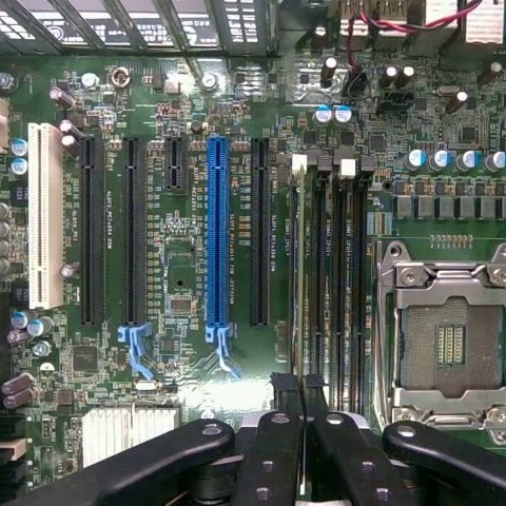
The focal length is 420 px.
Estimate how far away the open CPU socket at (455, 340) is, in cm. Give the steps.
True size ≈ 8.4 cm
Opposite edges: (454, 428), (457, 262)
Apparent size = sqrt((457 - 454)^2 + (428 - 262)^2) = 166 px
Distance = focal length * true size / apparent size = 420 * 8.4 / 166 = 21.3 cm
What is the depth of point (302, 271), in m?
0.207
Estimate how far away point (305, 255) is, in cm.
20.9
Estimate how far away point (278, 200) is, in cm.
20.8
